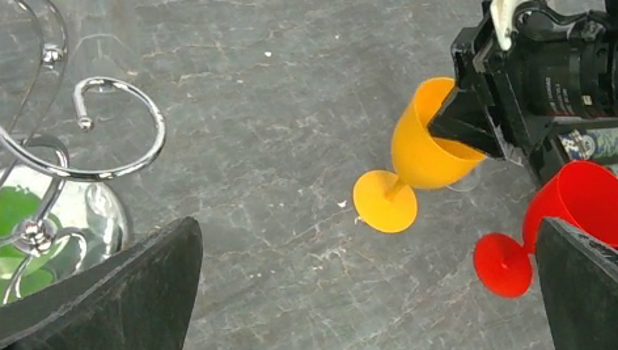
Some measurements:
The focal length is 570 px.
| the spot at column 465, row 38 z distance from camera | 35 cm. |
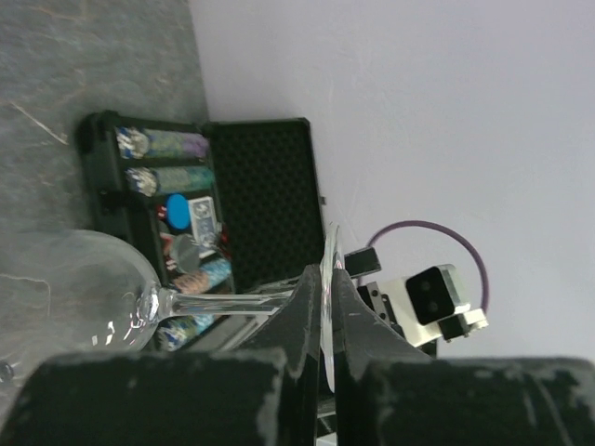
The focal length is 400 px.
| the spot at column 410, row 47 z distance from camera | 71 cm. |
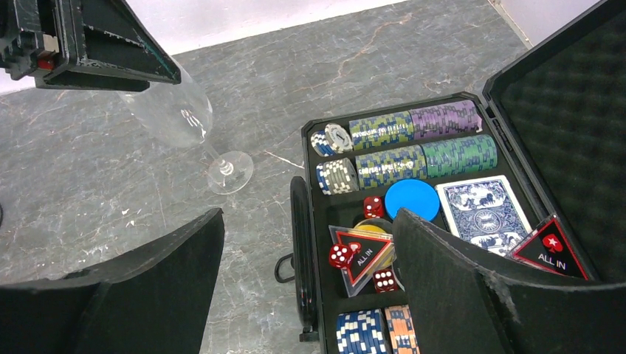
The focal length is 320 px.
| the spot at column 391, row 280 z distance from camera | 27 cm. |
